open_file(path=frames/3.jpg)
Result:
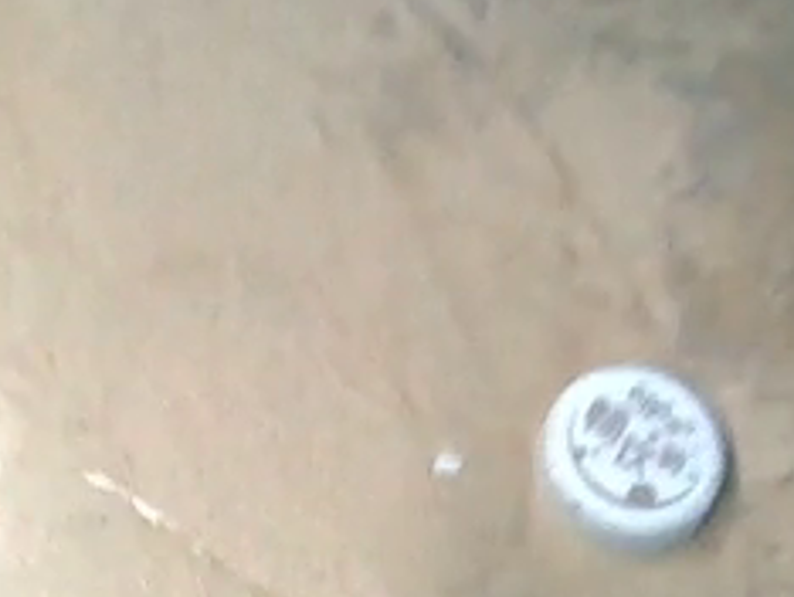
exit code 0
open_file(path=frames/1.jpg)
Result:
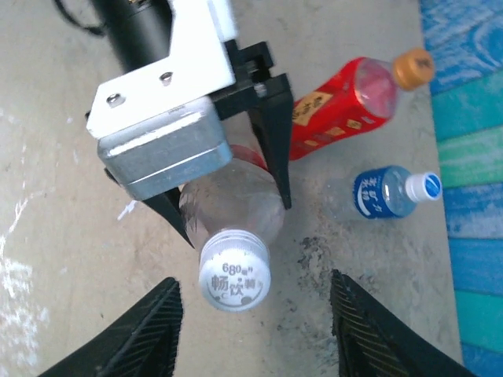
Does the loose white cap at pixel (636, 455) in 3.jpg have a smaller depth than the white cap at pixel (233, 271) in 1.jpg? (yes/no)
no
